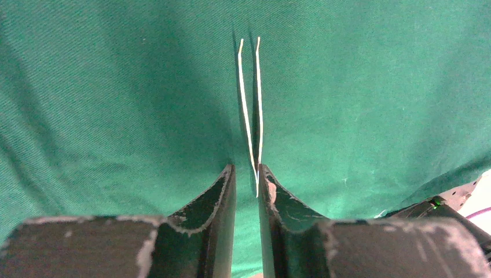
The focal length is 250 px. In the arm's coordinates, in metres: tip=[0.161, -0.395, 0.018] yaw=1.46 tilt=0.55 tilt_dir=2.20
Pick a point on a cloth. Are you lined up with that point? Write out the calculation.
Cloth: pixel (123, 136)
Spot straight below the gripper: (242, 166)
Offset right in the image: about -0.059 m
Offset up in the image: about 0.035 m
Image right, in the arm's axes = (cos(yaw), sin(yaw)) = (cos(1.46), sin(1.46)) = (0.111, 0.994)
Image up, in the arm's axes = (-sin(yaw), cos(yaw)) = (-0.994, 0.111)
Move = offset right * image right + offset up * image up = -0.059 * (0.111, 0.994) + 0.035 * (-0.994, 0.111) = (-0.041, -0.055) m
New position = tip + move = (0.161, -0.395) + (-0.041, -0.055) = (0.120, -0.450) m
Distance to move = sqrt((-0.041)^2 + (-0.055)^2) = 0.069 m
Lined up (within 0.02 m)? 0.069 >= 0.02, so no
